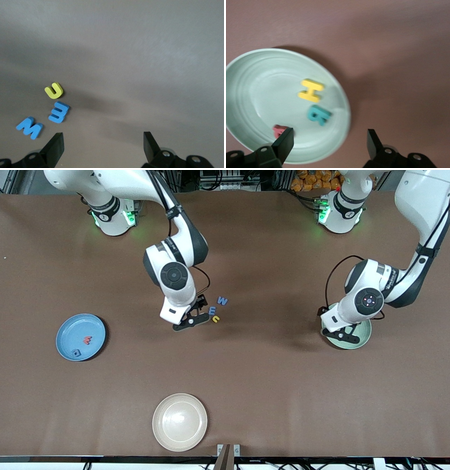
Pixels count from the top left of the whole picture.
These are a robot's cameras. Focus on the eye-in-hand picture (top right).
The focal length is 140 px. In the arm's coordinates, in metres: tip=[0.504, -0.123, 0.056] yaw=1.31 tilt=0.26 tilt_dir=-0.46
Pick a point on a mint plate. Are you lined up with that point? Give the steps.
Mint plate: at (247, 91)
Spot straight below the gripper: (334, 112)
Gap right in the picture ≈ -0.139 m
Gap up in the picture ≈ 0.035 m
Picture right, in the arm's axes = (cos(yaw), sin(yaw)) = (cos(1.31), sin(1.31)) = (0.258, 0.966)
Picture up, in the arm's axes = (-sin(yaw), cos(yaw)) = (-0.966, 0.258)
Move = gap right · picture right + gap up · picture up = -0.139 · (0.258, 0.966) + 0.035 · (-0.966, 0.258) = (-0.070, -0.125) m
New position = tip + move = (0.504, -0.123) + (-0.070, -0.125) = (0.434, -0.248) m
Distance to move = √((-0.070)² + (-0.125)²) = 0.143 m
Lined up (within 0.02 m)? 0.143 ≥ 0.02, so no
